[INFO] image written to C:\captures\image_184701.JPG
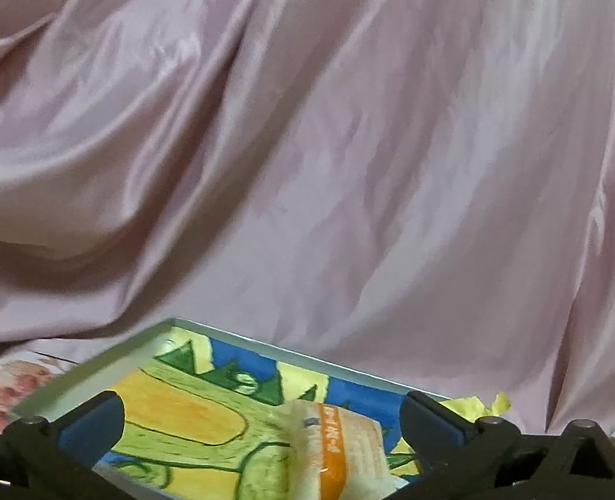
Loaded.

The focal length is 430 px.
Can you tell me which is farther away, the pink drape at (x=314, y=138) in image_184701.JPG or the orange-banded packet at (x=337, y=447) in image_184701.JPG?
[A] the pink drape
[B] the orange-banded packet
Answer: [A]
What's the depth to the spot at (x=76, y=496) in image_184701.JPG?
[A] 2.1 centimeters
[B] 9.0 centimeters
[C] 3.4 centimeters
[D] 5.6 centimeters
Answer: [D]
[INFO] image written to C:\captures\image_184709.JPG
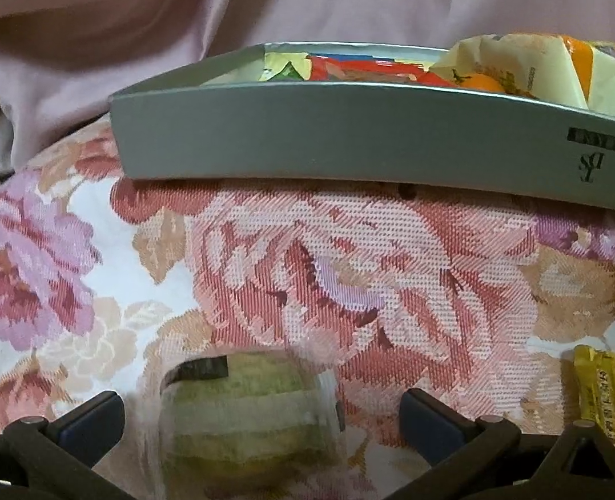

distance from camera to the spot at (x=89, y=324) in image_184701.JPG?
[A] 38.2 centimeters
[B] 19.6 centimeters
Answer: [A]
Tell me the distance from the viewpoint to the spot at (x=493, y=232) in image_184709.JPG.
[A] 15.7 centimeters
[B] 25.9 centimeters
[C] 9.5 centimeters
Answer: [A]
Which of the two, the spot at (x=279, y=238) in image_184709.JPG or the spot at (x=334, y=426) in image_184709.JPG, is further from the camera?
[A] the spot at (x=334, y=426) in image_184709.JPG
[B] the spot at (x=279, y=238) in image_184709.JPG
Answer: [B]
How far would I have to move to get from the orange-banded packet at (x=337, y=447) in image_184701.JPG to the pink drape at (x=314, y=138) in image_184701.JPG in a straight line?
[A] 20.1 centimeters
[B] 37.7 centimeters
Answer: [B]
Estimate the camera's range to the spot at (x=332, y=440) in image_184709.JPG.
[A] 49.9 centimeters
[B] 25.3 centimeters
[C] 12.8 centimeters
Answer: [C]
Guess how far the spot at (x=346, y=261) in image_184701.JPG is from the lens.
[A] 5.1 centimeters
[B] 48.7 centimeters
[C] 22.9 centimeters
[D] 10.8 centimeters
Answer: [B]
